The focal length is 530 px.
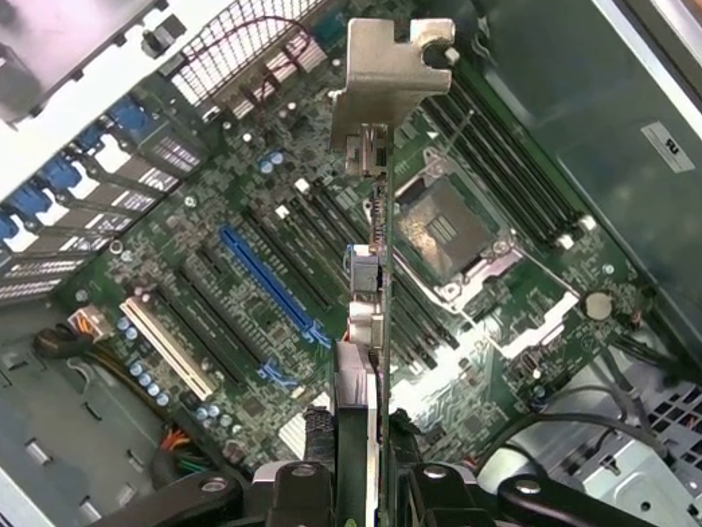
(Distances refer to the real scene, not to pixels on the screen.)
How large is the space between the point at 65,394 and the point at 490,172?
307 mm

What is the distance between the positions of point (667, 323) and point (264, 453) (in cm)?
31.2

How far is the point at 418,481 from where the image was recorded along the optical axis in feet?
0.357

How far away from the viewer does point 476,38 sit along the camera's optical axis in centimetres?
34.6

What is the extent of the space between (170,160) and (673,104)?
25.6 cm

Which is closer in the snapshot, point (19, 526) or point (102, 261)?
point (19, 526)

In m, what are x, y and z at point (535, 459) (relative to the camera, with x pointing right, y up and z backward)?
(0.138, -0.146, -0.395)

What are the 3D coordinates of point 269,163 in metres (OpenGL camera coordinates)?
(-0.056, 0.068, -0.360)

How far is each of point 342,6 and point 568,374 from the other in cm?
30.0

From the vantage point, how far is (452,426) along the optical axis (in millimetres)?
378

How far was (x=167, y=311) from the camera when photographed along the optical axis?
36.2 centimetres

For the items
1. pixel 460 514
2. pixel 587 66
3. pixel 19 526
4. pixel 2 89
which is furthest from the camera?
pixel 2 89

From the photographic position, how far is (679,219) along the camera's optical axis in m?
0.303

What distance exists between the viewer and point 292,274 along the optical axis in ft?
1.200

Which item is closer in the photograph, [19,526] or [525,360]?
[19,526]

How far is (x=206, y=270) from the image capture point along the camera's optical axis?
36.5cm

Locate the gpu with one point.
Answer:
(366, 330)

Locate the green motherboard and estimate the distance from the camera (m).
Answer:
(214, 209), 0.364 m

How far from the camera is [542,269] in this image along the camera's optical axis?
1.140 feet
